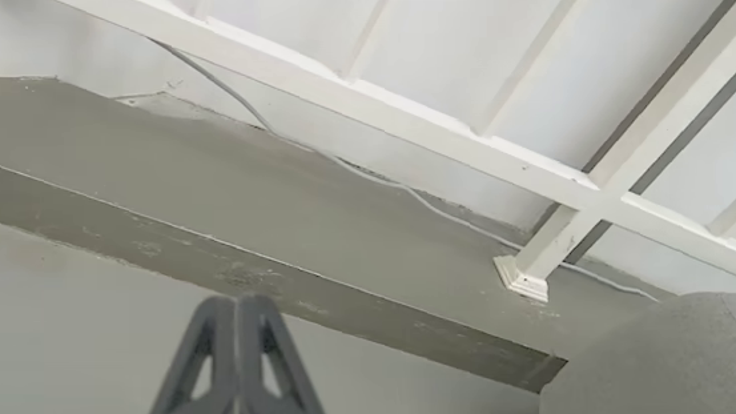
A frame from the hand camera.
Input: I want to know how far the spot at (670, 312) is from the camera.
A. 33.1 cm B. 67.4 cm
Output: B. 67.4 cm
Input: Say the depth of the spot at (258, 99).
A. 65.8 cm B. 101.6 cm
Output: B. 101.6 cm
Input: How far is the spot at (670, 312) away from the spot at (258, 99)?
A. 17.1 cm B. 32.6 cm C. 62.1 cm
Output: C. 62.1 cm
